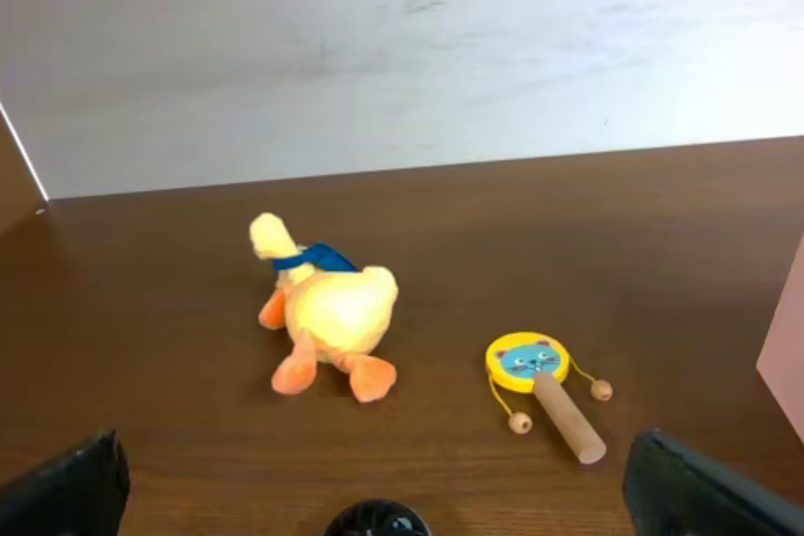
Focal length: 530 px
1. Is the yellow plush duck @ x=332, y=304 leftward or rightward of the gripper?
left
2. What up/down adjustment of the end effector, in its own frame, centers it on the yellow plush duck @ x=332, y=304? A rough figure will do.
down 9 cm
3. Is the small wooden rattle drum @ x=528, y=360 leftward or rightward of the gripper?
right
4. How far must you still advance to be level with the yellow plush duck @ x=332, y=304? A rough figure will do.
about 22 cm
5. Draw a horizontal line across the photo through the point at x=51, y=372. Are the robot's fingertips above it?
no
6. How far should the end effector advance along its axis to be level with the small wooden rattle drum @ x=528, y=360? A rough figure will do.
about 20 cm
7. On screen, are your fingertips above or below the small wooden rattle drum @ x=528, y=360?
below
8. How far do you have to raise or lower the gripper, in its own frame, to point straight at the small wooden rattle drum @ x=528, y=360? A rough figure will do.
down 12 cm
